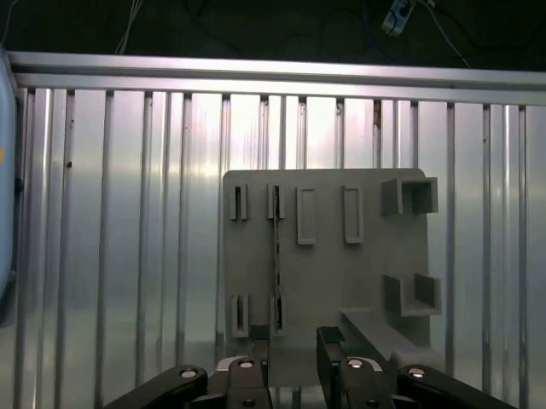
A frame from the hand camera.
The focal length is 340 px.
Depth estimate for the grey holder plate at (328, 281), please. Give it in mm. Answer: Roughly 338 millimetres from the viewpoint.
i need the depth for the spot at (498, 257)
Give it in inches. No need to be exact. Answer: Estimated at 14 inches.
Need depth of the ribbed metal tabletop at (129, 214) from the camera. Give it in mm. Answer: Close to 341 millimetres.
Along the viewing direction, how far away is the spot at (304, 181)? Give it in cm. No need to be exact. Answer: The camera is 34 centimetres from the spot at (304, 181).
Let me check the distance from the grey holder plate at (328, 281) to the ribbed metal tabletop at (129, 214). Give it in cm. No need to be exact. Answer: That's roughly 21 centimetres.
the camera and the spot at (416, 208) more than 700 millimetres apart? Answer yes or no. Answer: No
